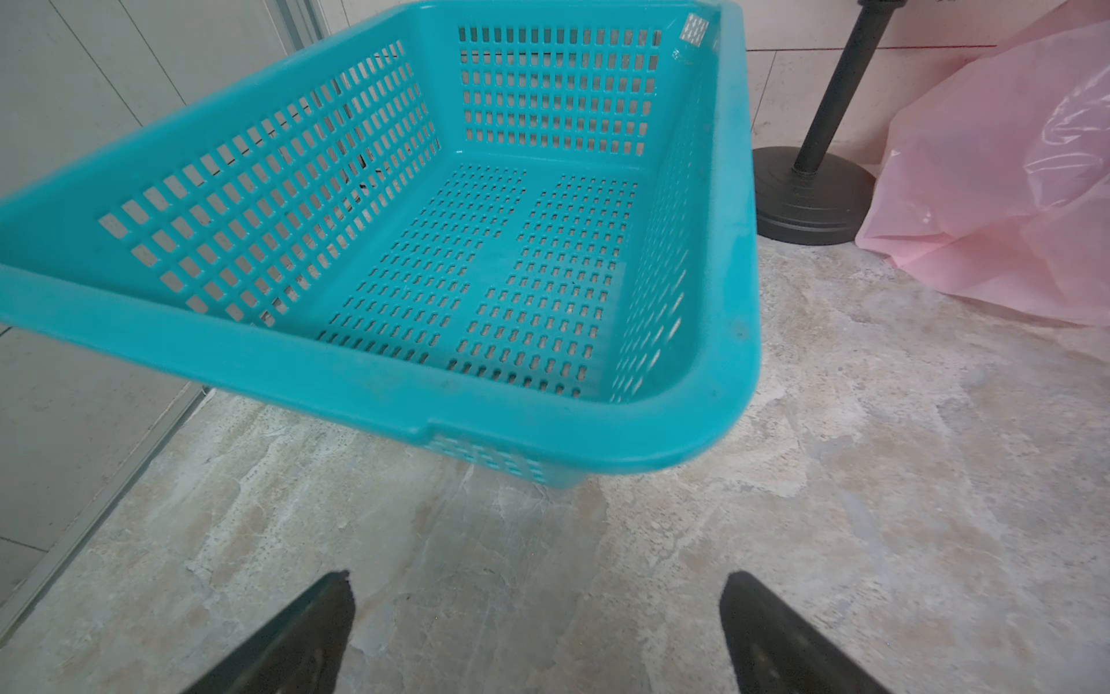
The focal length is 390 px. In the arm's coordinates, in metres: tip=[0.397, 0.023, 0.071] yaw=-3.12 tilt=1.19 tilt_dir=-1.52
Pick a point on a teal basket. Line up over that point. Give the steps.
Teal basket: at (540, 420)
Where the gripper would land: (549, 627)
Offset right in the image ~ 0.002 m
Offset up in the image ~ 0.015 m
Image right, in the arm's axes = (cos(yaw), sin(yaw)) = (cos(-3.12), sin(-3.12)) = (-1.000, -0.022)
Image up, in the arm's axes = (-sin(yaw), cos(yaw)) = (0.022, -1.000)
Move = offset right * image right + offset up * image up = 0.002 * (-1.000, -0.022) + 0.015 * (0.022, -1.000) = (-0.002, -0.015) m
Goal = tip + move = (0.397, 0.023) + (-0.002, -0.015) = (0.395, 0.008) m
Length of the move = sqrt((-0.002)**2 + (-0.015)**2) = 0.015 m
Lined up before moving (within 0.02 m)? 0.015 < 0.02, so yes
